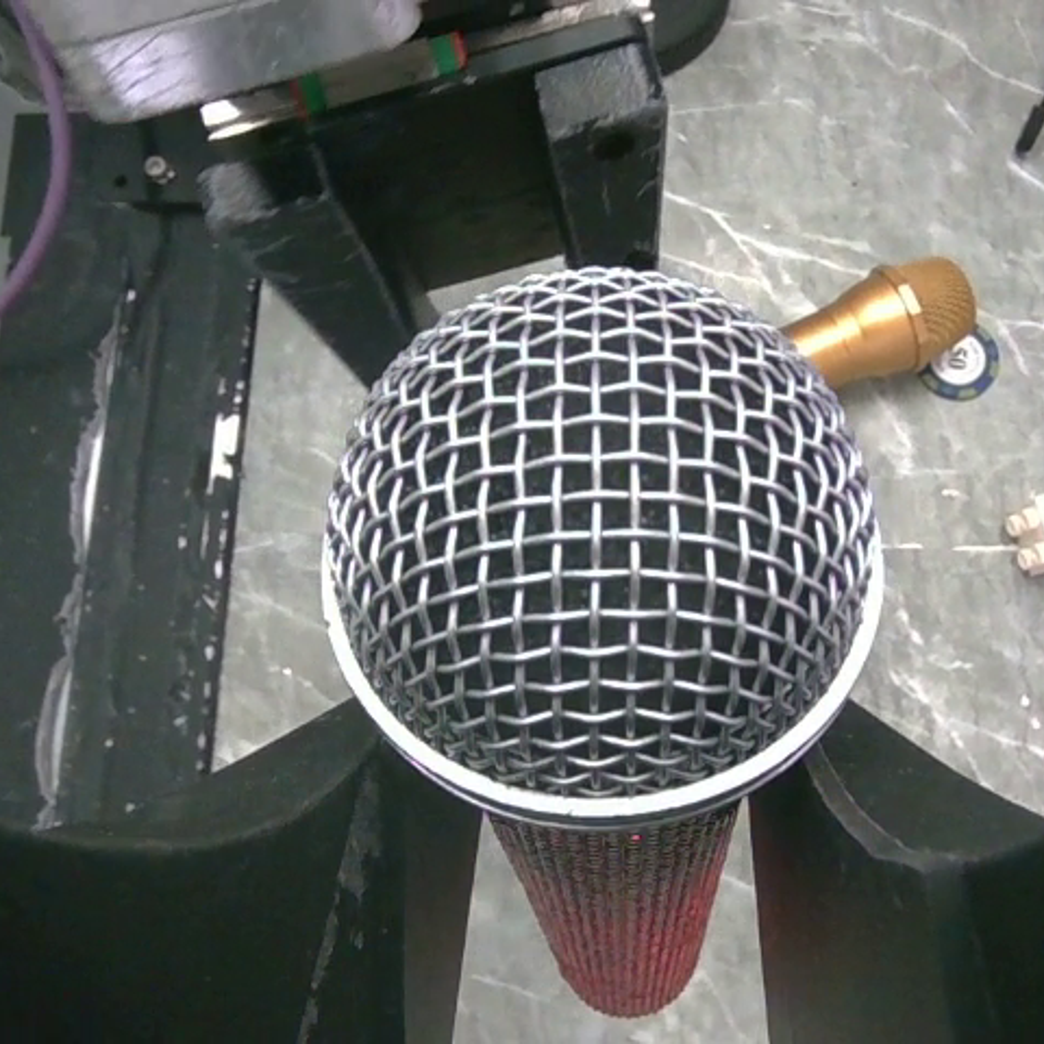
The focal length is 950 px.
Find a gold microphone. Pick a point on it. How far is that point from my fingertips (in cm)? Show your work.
Where the fingertips would meet: pixel (617, 637), depth ≈ 14.9 cm
Gold microphone: pixel (877, 336), depth ≈ 41.0 cm
Ahead = object depth - fingertip depth = 41.0 - 14.9 = 26.1 cm
Right of the fingertips ≈ 10.3 cm
Down from the fingertips ≈ -9.8 cm
Straight-line distance = √(ahead² + right² + down²) = √(26.1² + 10.3² + (-9.8)²) = 29.7 cm
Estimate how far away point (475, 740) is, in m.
0.08
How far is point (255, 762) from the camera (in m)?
0.09
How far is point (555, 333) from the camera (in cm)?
8.1
